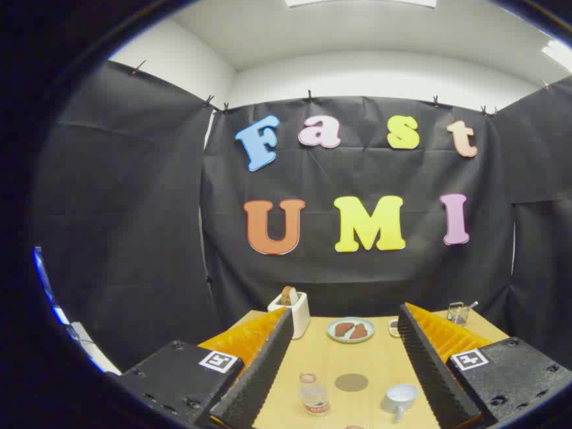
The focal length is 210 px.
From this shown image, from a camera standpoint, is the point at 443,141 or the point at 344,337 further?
the point at 443,141

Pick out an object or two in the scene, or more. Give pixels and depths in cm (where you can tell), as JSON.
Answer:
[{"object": "toaster", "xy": [301, 316], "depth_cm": 74.4}, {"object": "plate", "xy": [350, 329], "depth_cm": 70.3}, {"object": "bottle", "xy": [313, 393]}, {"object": "wire rack", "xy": [457, 312]}, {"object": "cup", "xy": [401, 398]}, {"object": "coaster", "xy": [352, 382], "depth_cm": 38.4}]

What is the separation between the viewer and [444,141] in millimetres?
896

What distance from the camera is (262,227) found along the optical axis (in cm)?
109.8

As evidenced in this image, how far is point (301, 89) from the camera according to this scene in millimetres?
1203

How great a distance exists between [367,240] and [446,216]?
1.455ft

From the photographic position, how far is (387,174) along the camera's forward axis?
97.5 centimetres

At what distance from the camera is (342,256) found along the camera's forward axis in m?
0.97

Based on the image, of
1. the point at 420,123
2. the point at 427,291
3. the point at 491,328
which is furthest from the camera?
the point at 420,123

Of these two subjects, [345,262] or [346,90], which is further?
[346,90]

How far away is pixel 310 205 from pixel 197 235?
0.65 meters

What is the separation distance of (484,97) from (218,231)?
7.048 ft

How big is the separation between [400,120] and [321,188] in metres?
0.65

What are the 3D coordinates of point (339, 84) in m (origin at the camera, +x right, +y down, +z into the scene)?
(0.275, -0.993, 1.140)

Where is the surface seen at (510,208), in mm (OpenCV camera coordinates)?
(1264, -74, 723)

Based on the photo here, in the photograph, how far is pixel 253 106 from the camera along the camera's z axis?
1.23m

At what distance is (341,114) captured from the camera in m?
1.08

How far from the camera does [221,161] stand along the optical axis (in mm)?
1202
